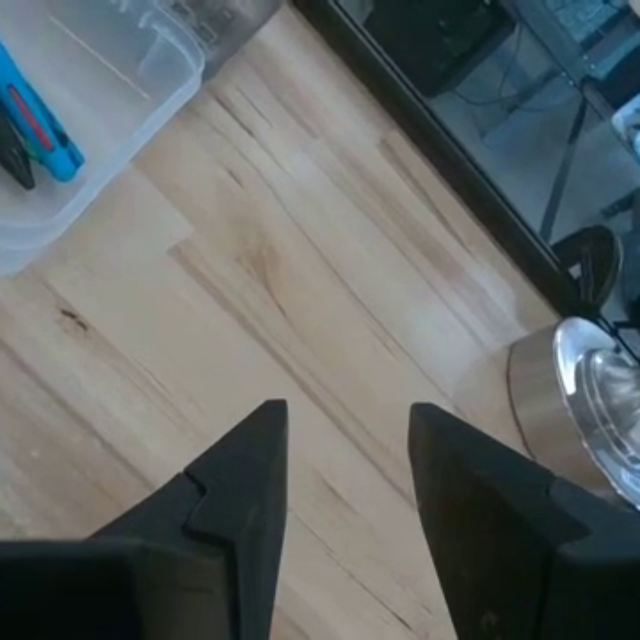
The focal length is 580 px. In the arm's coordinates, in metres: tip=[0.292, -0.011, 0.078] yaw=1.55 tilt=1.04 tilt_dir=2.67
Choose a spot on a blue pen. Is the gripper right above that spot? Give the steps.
Blue pen: pixel (56, 152)
Going straight down, the gripper lands at: (136, 516)
Gap right in the picture ≈ -0.053 m
Gap up in the picture ≈ 0.115 m
Picture right, in the arm's axes = (cos(yaw), sin(yaw)) = (cos(1.55), sin(1.55)) = (0.021, 1.000)
Picture up, in the arm's axes = (-sin(yaw), cos(yaw)) = (-1.000, 0.021)
Move = gap right * picture right + gap up * picture up = -0.053 * (0.021, 1.000) + 0.115 * (-1.000, 0.021) = (-0.116, -0.051) m
Goal = tip + move = (0.292, -0.011) + (-0.116, -0.051) = (0.176, -0.062) m
Distance to move = sqrt((-0.116)^2 + (-0.051)^2) = 0.127 m
Lined up (within 0.02 m)? 0.127 >= 0.02, so no
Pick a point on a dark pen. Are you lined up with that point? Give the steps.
Dark pen: pixel (13, 162)
Going straight down, the gripper lands at: (136, 516)
Gap right in the picture ≈ -0.064 m
Gap up in the picture ≈ 0.109 m
Picture right, in the arm's axes = (cos(yaw), sin(yaw)) = (cos(1.55), sin(1.55)) = (0.021, 1.000)
Picture up, in the arm's axes = (-sin(yaw), cos(yaw)) = (-1.000, 0.021)
Move = gap right * picture right + gap up * picture up = -0.064 * (0.021, 1.000) + 0.109 * (-1.000, 0.021) = (-0.110, -0.062) m
Goal = tip + move = (0.292, -0.011) + (-0.110, -0.062) = (0.182, -0.073) m
Distance to move = sqrt((-0.110)^2 + (-0.062)^2) = 0.126 m
Lined up (within 0.02 m)? 0.126 >= 0.02, so no
